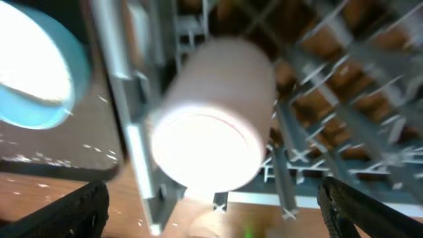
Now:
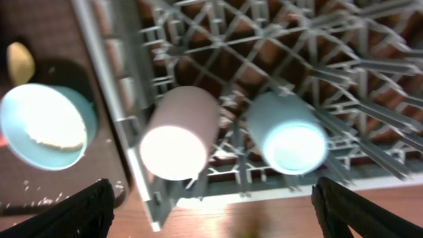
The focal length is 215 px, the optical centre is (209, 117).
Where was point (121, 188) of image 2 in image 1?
[115, 159]
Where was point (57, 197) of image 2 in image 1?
[37, 157]
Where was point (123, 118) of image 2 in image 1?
[126, 74]
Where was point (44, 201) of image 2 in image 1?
[20, 158]
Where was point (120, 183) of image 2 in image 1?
[113, 154]
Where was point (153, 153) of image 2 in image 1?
[174, 148]
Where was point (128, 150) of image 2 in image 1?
[129, 125]
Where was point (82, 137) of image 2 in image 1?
[68, 90]
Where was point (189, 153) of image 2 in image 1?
[238, 158]
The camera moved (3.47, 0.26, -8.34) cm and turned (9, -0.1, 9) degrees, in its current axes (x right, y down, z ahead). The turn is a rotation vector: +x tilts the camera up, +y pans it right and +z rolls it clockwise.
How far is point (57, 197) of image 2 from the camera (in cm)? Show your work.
In image 1: (37, 157)
Lens distortion: small
With the camera's turn undone = (37, 157) rotated by (-9, 0.1, -9) degrees = (40, 222)
Disparity in y = 222 − 197 = 25 px
Pixels from centre = 222 − 117 = 105 px
Depth = (focal length × move down − pixels from centre × move ahead) / disparity = (215 × 0.26 − 105 × (-8.34)) / 25 = (55.9 − (-875.7)) / 25 = 931.6 / 25 = 37.3 cm
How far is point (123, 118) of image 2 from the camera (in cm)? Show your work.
In image 1: (126, 74)
Lens distortion: small
With the camera's turn undone = (126, 74) rotated by (-9, 0.1, -9) degrees = (125, 121)
Disparity in y = 121 − 118 = 3 px, too small to triangulate
Depth ≈ 21.1 cm
